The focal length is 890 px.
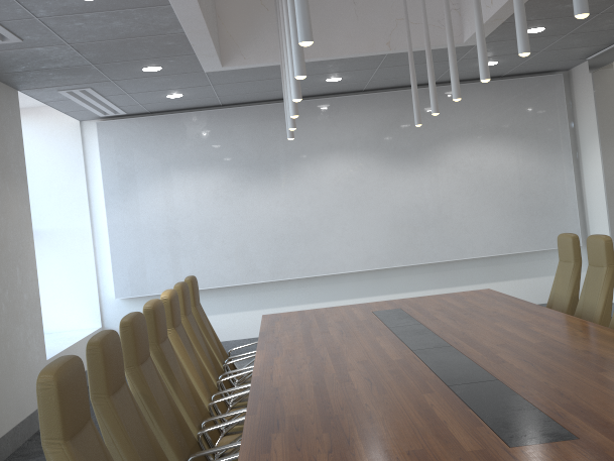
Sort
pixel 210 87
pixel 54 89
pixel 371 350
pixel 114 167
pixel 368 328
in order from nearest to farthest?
pixel 371 350 < pixel 368 328 < pixel 54 89 < pixel 210 87 < pixel 114 167

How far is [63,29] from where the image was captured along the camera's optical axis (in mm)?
7075

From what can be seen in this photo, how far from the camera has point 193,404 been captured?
5.73m

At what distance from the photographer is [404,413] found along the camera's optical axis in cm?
404

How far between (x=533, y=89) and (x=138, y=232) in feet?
19.4

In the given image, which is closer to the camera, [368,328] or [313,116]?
[368,328]

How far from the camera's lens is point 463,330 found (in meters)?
6.36

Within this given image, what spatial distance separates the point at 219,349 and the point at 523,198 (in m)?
6.06

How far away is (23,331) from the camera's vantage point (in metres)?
8.91

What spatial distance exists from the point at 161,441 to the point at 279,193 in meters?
8.04

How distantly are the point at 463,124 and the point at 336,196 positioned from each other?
2066 millimetres

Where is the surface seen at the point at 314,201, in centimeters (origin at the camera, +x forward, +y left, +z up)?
(1250, -10, 41)

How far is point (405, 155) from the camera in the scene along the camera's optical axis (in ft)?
41.1

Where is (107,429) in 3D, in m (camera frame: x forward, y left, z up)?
(3.84, 0.85, -0.84)

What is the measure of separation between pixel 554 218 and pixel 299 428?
30.8 ft

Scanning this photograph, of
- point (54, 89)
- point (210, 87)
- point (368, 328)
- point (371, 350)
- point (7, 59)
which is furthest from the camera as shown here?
point (210, 87)

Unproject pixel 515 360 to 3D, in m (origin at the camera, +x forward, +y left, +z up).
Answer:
(4.99, -1.17, -0.73)

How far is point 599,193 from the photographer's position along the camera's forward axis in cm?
1211

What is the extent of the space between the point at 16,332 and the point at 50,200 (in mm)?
4194

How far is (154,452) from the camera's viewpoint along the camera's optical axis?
423 cm

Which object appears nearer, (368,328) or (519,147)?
(368,328)

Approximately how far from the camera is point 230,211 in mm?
12468

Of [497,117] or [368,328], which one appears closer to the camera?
[368,328]
